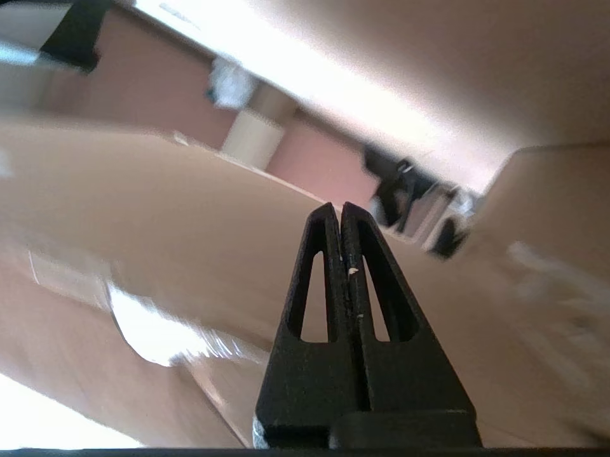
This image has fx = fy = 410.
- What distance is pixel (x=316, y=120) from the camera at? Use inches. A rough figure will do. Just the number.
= 62
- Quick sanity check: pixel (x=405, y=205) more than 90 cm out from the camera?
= Yes.
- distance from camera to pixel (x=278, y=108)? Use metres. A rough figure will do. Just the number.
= 1.35
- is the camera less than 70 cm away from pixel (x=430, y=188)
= No.
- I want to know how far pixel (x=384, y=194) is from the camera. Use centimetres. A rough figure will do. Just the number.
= 139
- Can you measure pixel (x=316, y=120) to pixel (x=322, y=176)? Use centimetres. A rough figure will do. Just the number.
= 22
